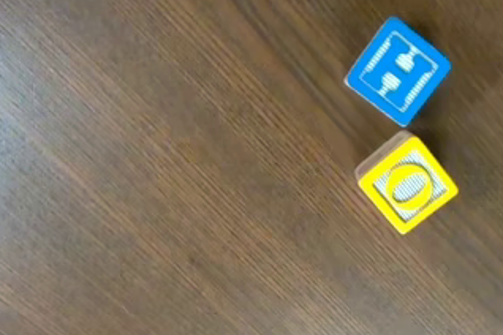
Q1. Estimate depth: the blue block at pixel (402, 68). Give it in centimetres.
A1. 19.5 centimetres

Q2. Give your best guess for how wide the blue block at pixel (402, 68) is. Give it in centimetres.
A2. 2.9 centimetres

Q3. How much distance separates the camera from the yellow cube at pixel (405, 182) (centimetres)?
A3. 20.9 centimetres

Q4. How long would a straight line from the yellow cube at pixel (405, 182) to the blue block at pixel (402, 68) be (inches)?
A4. 1.7 inches

